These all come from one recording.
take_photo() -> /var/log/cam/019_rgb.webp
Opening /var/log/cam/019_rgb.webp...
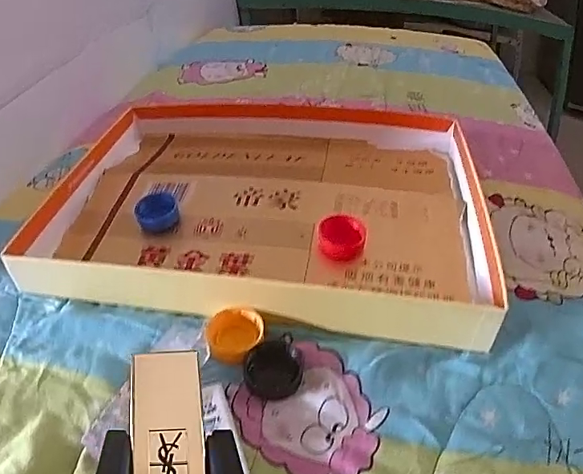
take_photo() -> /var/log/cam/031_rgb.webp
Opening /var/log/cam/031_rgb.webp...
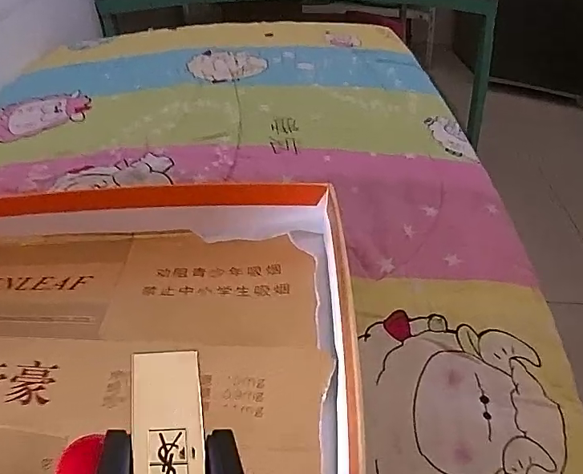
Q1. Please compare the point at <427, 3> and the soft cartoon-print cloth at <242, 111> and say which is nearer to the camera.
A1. The soft cartoon-print cloth at <242, 111>.

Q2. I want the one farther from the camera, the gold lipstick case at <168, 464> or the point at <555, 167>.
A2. The point at <555, 167>.

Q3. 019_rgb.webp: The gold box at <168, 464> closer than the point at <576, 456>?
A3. Yes.

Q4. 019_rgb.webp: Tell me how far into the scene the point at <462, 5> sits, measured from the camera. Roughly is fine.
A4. About 101 centimeters.

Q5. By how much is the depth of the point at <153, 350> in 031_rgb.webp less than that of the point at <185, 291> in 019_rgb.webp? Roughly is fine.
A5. 5 centimeters.

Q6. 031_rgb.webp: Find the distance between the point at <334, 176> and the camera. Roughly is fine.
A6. About 33 centimeters.

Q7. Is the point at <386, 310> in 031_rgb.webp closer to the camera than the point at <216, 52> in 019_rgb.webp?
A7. Yes.

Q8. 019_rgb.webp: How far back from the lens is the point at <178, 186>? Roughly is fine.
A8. About 37 centimeters.

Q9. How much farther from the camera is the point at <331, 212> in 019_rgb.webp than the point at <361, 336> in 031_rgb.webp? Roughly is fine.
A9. 12 centimeters.

